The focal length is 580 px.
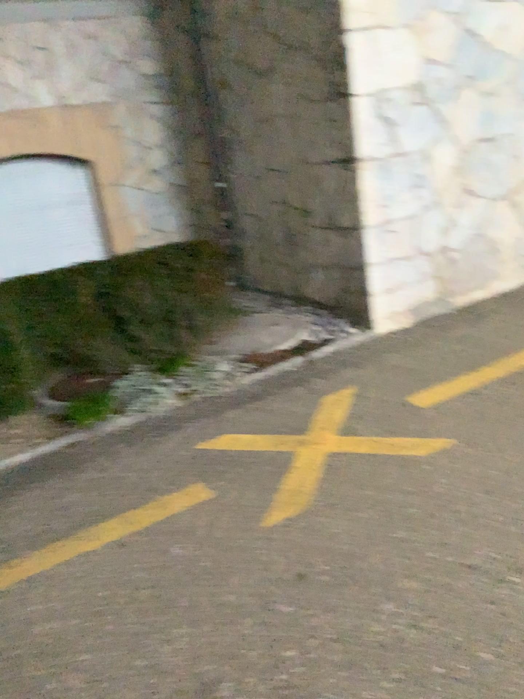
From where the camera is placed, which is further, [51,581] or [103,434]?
[103,434]

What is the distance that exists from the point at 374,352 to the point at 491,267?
121 centimetres

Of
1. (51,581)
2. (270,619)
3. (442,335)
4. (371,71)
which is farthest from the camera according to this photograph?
(442,335)

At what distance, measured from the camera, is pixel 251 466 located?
274 cm

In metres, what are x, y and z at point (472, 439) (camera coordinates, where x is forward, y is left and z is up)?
(2.71, -0.99, -0.46)

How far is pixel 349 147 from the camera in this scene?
150 inches

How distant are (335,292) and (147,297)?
1.41 meters

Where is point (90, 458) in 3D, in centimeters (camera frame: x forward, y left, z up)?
(305, 90, -62)

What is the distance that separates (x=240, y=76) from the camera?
14.2ft

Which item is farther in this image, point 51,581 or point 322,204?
point 322,204

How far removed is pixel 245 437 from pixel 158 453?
1.71ft

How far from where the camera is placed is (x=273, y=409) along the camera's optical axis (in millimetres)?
3273

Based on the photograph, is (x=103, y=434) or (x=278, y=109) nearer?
(x=103, y=434)

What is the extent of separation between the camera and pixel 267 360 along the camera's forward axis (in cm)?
386

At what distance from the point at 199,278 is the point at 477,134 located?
224 cm

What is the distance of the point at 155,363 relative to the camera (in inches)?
156

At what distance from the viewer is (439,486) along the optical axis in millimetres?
2379

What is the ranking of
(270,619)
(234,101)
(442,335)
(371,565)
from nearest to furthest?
(270,619) < (371,565) < (442,335) < (234,101)

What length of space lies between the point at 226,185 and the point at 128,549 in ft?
11.3

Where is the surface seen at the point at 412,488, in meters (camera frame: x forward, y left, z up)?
(2.38, -0.62, -0.60)

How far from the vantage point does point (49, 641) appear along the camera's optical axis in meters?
1.92

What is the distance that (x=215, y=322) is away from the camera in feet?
14.1

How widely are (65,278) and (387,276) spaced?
7.56 feet
